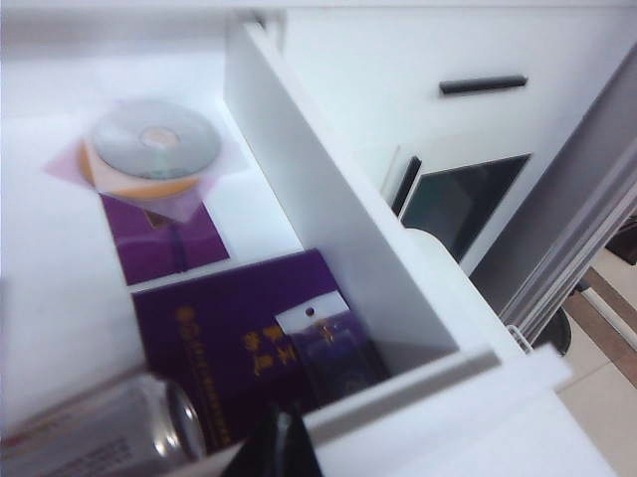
Q: How far does pixel x=491, y=458 lie from the point of view of this shot? Report lengths in m. Round it. Tell me briefly.
A: Approximately 0.49 meters.
Q: Estimate the real-world distance between the sleeve seen at x=153, y=143 and the purple booklet seen at x=239, y=339. Report lengths in m. Round it. Tell me briefly.
A: Around 0.25 meters, point to point.
Q: From this vantage point, how far off is pixel x=176, y=276? Report lengths in m. Round it. Tell me briefly.
A: Maybe 0.37 meters.
Q: Looking at this photo, what's the depth of the sleeve seen at x=153, y=143? Report lengths in m. Round it. Tell me briefly.
A: 0.46 meters or so.
Q: Which is more close to camera, the purple booklet seen at x=239, y=339 or pixel x=605, y=112? Tell me briefly.
A: It's the purple booklet seen at x=239, y=339.
